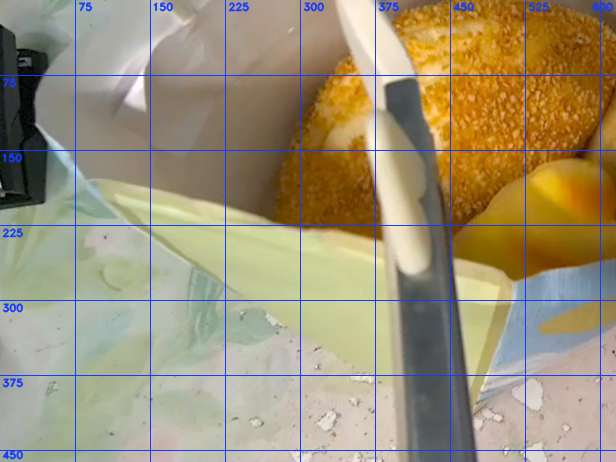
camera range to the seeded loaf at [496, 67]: 21.6 centimeters.
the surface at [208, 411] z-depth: 43.7 centimeters.
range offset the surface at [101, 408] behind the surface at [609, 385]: 7.1 centimeters.
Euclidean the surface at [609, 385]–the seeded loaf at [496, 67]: 25.8 centimeters.
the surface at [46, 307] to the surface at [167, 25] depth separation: 26.6 centimeters.
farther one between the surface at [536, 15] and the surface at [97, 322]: The surface at [97, 322].
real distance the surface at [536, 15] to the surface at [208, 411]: 31.2 centimeters.
